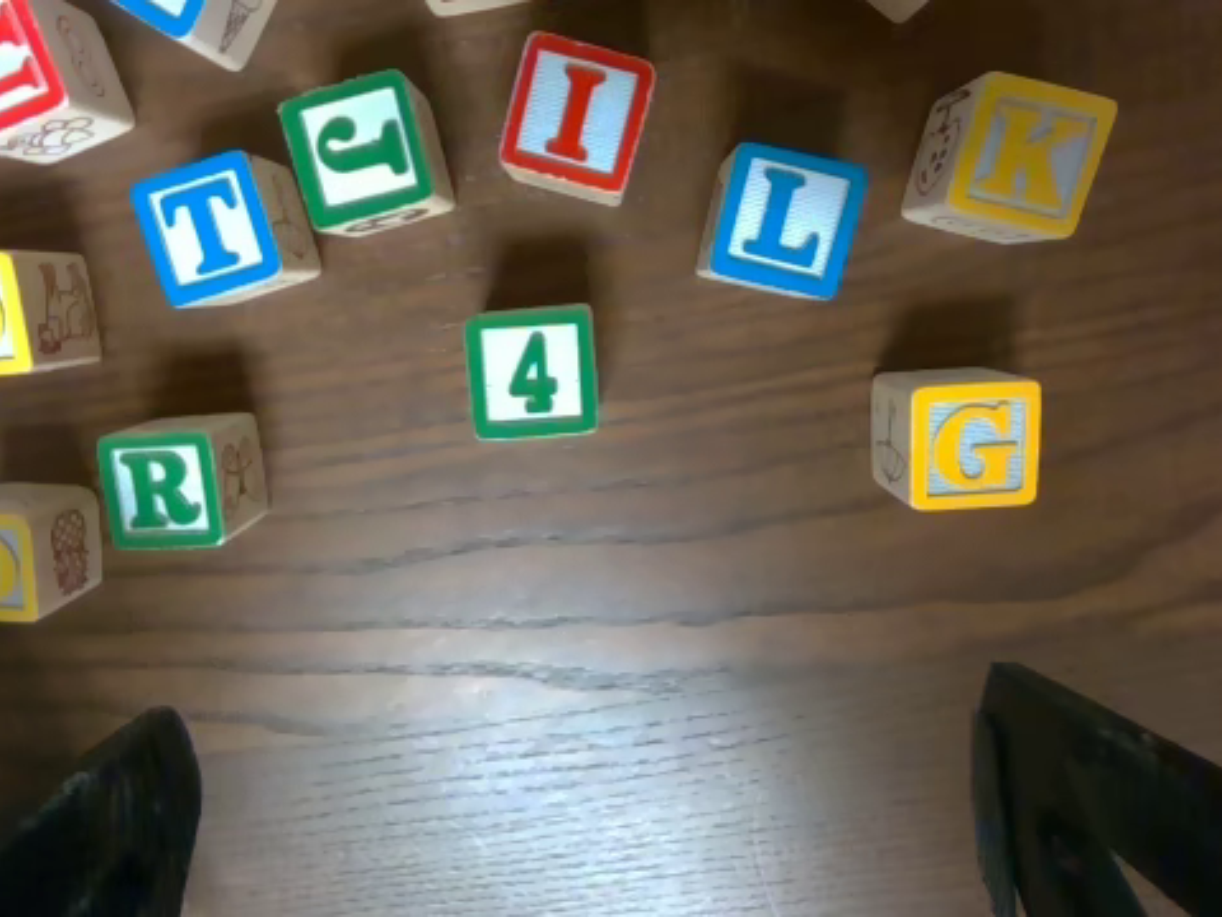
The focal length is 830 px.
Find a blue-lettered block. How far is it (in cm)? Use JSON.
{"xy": [785, 212], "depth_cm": 18.6}
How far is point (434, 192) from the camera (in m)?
0.191
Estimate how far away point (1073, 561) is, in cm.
23.0
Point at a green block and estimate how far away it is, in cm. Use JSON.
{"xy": [530, 345], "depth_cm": 19.6}
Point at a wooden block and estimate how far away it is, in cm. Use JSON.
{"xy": [955, 416], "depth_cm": 19.3}
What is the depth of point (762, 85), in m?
0.210
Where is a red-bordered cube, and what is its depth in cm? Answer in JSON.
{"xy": [581, 92], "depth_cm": 18.4}
